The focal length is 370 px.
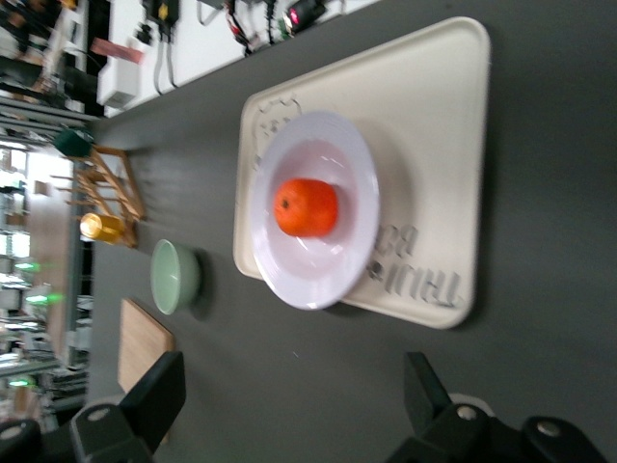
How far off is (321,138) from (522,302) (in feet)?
0.907

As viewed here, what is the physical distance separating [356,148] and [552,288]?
0.693 ft

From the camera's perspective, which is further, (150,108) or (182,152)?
(150,108)

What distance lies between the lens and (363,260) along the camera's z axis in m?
0.358

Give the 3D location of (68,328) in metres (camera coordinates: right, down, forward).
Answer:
(-1.251, 0.492, 1.903)

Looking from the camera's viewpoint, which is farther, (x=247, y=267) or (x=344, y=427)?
(x=247, y=267)

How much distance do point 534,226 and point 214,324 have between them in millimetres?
530

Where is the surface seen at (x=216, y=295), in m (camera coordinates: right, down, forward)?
(-0.166, 0.109, 0.649)

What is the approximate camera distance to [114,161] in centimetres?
115.2

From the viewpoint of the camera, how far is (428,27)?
0.338 metres

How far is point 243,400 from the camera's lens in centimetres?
57.2

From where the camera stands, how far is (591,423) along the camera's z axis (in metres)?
0.246

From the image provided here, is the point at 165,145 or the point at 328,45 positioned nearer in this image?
the point at 328,45

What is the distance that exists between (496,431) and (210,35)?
806mm

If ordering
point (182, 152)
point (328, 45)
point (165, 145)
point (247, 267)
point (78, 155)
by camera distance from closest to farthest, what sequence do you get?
point (328, 45) < point (247, 267) < point (182, 152) < point (165, 145) < point (78, 155)

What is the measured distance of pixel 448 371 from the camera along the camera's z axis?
1.060 ft

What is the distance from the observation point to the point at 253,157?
1.875ft

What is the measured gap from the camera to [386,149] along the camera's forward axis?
1.256 ft

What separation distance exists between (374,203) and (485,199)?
0.315 ft

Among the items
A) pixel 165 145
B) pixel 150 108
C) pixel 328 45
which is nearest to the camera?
pixel 328 45

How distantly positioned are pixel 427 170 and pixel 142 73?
3.219ft

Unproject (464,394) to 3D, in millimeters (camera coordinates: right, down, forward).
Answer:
(128, 137, 312)

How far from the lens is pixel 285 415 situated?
493mm
